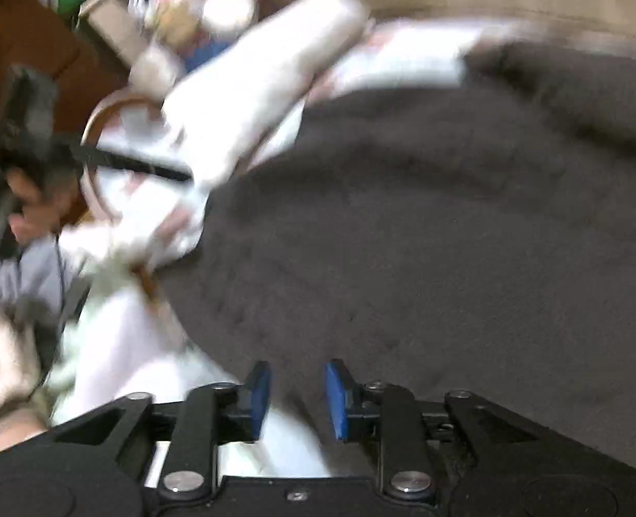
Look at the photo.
Query: Tell me the distance between the camera and the spot at column 36, row 230.
Result: 267 mm.
Query: whats closer to the camera the spot at column 192, row 66 or the spot at column 328, row 16
Result: The spot at column 328, row 16.
Query: What distance is there between the spot at column 198, row 454 and the spot at column 192, row 66?
Result: 905 mm.
Query: Of the spot at column 63, row 432 and the spot at column 511, row 27, which has the smaller depth?
Result: The spot at column 63, row 432.
Query: How far from the camera would you say the spot at column 218, row 423 is?
Result: 81 mm.
Query: The spot at column 218, row 423 and the spot at column 511, row 27: distance?
Result: 524 mm.
Query: Could you estimate how far the spot at column 198, row 454 is from the camera?
Result: 62 mm.
